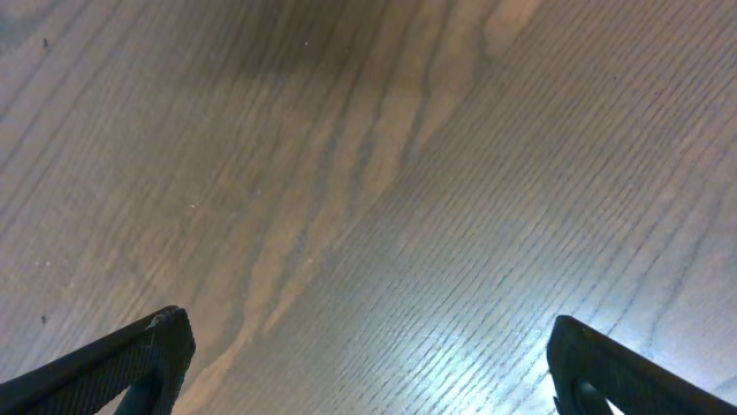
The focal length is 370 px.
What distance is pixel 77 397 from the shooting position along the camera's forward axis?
2.46 inches

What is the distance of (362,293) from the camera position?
9.25 inches

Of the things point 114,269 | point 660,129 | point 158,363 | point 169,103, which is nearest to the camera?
point 158,363

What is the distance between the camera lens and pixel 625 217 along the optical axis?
20.6 centimetres

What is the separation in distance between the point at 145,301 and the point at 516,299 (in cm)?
24.7

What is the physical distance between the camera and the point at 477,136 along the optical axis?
21.3 centimetres

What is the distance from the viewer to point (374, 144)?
22.2 centimetres

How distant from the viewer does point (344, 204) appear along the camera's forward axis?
0.230 meters

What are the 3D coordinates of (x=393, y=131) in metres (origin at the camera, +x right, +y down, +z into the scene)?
(0.017, -0.043, 0.220)

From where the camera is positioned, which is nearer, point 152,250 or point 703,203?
point 703,203

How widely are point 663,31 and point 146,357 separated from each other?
0.859ft

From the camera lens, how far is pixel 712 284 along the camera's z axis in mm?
203

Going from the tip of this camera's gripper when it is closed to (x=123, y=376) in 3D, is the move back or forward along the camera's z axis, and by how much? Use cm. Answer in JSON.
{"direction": "back", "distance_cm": 2.2}

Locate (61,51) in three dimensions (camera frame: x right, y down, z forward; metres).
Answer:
(-0.203, -0.103, 0.247)

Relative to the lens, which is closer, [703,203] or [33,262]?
[703,203]

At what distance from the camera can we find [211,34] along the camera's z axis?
0.754 feet

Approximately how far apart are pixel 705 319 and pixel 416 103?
0.660 feet

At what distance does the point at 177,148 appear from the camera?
9.55 inches

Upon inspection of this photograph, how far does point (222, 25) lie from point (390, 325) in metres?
0.213

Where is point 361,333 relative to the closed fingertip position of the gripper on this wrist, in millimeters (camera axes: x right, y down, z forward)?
(-2, 47, 144)

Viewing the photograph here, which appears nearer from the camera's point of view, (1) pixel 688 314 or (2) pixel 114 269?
(1) pixel 688 314

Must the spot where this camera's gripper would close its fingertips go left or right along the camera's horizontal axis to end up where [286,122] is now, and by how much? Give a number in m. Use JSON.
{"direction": "left", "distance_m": 0.048}

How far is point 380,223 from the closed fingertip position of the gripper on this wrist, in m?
0.135

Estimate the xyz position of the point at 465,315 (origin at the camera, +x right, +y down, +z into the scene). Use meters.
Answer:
(0.061, 0.066, 0.226)

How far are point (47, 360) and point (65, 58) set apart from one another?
8.72 inches

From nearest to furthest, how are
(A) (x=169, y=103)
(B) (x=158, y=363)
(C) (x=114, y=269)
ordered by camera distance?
(B) (x=158, y=363), (A) (x=169, y=103), (C) (x=114, y=269)

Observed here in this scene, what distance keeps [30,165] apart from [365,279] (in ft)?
0.820
